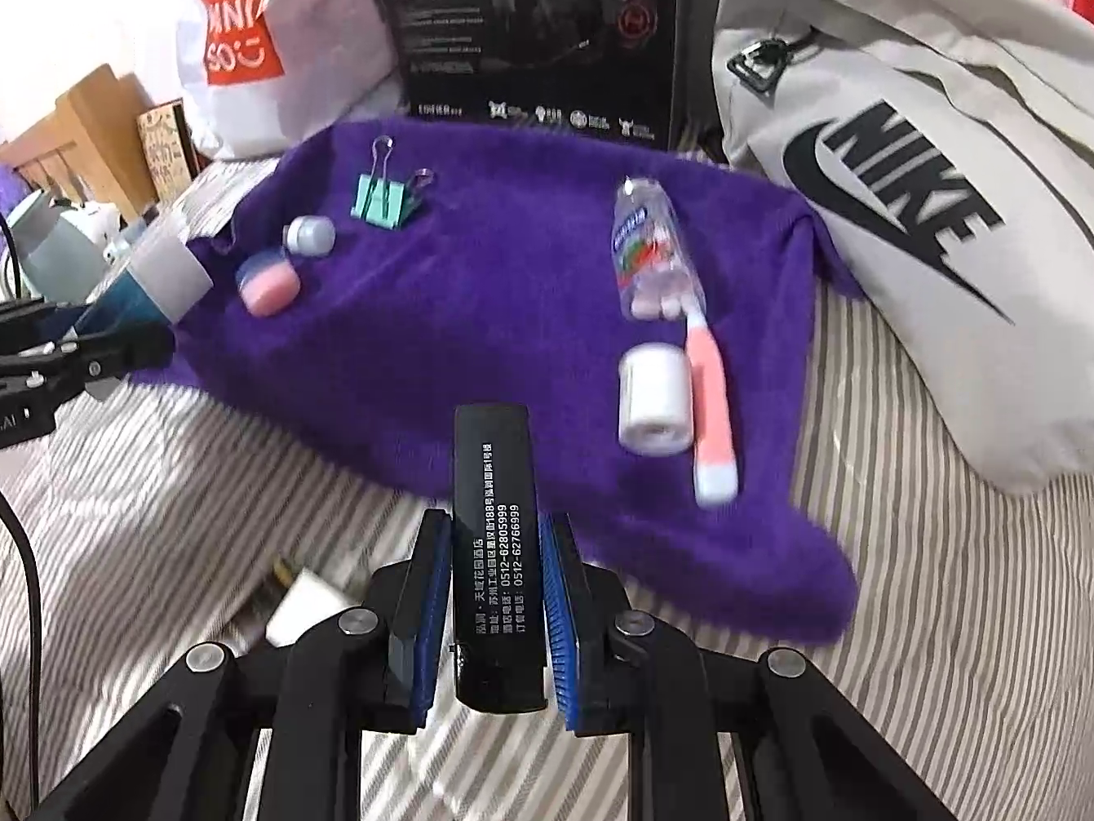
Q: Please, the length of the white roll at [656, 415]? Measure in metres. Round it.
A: 0.04
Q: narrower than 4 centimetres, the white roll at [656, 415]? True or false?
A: true
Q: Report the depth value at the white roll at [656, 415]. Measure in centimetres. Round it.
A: 17
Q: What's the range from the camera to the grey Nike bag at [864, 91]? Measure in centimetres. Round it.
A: 15
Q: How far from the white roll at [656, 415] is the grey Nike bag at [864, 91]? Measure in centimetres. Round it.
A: 19
